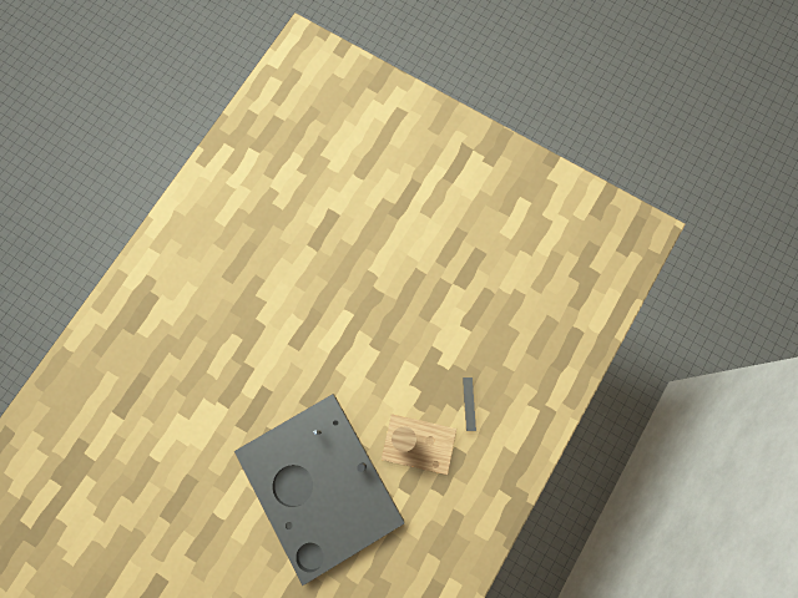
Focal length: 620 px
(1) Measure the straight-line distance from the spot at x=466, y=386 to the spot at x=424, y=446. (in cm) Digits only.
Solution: 9.9
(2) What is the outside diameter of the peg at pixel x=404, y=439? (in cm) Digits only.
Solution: 3.1
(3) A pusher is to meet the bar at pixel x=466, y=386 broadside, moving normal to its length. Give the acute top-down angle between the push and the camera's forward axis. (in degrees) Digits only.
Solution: 87
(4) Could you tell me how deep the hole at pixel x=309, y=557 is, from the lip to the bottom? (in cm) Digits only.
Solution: 1.8
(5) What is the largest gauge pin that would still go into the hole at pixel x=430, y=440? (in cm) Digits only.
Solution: 1.2
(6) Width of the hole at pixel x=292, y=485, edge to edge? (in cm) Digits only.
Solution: 5.3
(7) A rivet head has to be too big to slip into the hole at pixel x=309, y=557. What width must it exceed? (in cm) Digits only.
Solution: 3.6
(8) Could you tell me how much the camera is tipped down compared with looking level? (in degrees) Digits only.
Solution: 78
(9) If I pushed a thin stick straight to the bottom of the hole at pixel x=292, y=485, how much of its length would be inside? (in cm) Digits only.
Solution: 1.5
